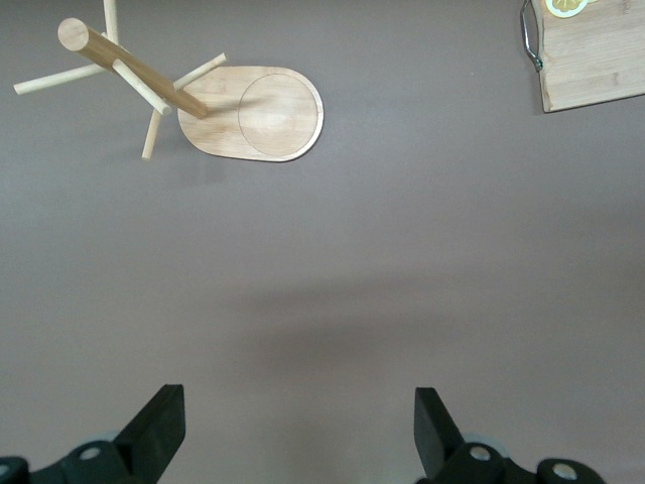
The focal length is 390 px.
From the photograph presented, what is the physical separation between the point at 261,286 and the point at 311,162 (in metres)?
0.211

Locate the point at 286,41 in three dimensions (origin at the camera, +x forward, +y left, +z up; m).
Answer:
(0.573, 0.057, 0.302)

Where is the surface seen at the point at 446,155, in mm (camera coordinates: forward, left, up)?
(587, -183, 137)

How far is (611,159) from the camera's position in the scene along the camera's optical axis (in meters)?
0.580

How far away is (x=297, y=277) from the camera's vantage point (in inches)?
24.47

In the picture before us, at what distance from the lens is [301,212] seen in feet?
1.991

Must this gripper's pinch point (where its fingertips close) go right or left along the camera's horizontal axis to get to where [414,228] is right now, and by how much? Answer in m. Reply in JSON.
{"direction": "right", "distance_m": 0.148}

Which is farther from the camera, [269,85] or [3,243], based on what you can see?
[3,243]

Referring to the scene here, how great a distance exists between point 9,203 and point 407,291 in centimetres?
65.1

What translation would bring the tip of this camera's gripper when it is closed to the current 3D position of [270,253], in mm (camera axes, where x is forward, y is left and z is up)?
(453, 76, 51)

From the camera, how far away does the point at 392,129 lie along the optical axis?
1.919 ft

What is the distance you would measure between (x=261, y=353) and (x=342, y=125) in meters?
0.384

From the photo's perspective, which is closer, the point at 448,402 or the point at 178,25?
the point at 178,25

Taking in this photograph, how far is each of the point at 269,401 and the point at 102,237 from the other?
38.3cm

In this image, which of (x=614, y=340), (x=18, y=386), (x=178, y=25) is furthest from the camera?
(x=18, y=386)

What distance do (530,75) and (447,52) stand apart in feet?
0.412

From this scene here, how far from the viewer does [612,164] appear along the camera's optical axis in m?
0.580

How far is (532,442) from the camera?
647 mm

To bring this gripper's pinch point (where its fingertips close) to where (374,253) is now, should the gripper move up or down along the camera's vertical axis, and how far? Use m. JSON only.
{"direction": "up", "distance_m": 0.051}

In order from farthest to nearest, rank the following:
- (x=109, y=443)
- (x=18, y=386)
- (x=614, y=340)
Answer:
(x=18, y=386) > (x=614, y=340) > (x=109, y=443)

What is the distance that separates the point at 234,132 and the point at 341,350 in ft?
1.249

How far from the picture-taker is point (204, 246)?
2.034 ft

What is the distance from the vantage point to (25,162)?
610 mm

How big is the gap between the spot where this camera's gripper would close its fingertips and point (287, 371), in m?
0.504

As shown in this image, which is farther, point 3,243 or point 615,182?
point 3,243

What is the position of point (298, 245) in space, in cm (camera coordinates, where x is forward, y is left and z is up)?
(61.4, 4.2, 0.1)

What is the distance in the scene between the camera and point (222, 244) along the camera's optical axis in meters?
0.618
